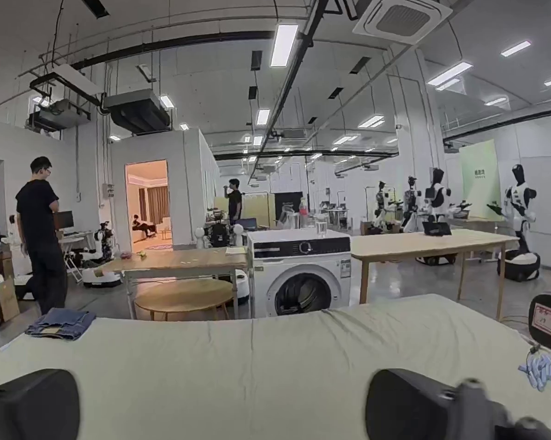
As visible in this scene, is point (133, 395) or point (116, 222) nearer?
point (133, 395)

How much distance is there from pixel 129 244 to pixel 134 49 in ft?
15.16

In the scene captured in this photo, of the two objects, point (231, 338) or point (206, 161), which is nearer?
point (231, 338)

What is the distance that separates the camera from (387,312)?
1.04 metres

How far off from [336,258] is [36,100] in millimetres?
6411

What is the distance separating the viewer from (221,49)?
5.62m

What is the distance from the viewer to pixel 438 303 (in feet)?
3.55

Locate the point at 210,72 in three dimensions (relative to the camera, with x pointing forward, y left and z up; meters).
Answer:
(6.601, 1.645, 4.253)

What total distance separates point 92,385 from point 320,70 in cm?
861.1

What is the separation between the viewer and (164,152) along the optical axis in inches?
233.66

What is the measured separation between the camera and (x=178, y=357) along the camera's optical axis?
71.4cm

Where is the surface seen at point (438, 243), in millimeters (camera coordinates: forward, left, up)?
(1728, -1206, -141)

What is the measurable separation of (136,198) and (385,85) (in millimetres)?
7627

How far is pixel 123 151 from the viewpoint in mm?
5718

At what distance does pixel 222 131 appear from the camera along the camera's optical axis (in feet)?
25.27

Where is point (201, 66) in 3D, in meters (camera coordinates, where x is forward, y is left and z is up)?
(6.157, 1.776, 4.208)

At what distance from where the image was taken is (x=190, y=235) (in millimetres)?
6095

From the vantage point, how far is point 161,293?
69.74 inches

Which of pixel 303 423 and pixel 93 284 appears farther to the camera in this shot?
pixel 93 284

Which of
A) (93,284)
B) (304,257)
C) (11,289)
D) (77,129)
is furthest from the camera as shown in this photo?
(77,129)

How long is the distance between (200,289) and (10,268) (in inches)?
157.34

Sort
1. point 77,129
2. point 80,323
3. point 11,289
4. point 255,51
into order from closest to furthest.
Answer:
point 80,323 < point 11,289 < point 77,129 < point 255,51

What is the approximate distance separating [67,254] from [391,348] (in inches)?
170.75
